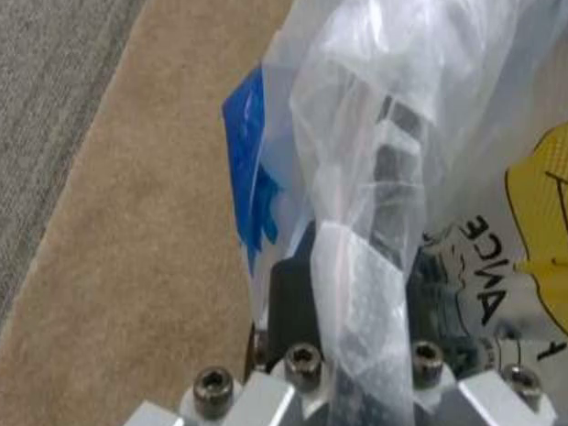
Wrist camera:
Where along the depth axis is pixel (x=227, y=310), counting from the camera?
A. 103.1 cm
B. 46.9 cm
B.
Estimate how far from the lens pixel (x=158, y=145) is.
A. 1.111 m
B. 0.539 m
B.
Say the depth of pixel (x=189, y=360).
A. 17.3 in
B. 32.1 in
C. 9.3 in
A.
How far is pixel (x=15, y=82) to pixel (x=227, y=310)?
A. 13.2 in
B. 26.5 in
A.
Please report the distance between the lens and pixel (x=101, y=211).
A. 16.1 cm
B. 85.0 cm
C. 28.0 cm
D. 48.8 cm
D.
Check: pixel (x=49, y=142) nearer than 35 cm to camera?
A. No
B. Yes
A.
